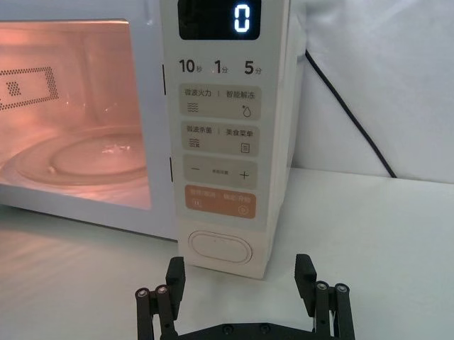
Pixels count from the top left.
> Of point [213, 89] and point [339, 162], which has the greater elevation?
Point [213, 89].
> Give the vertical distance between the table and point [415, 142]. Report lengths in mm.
67 millimetres.
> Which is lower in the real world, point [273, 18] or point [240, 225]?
Point [240, 225].
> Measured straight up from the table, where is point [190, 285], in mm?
0 millimetres.
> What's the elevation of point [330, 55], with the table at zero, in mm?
191 millimetres.
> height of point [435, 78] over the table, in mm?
165 millimetres.
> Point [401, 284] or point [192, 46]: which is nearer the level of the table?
Point [401, 284].
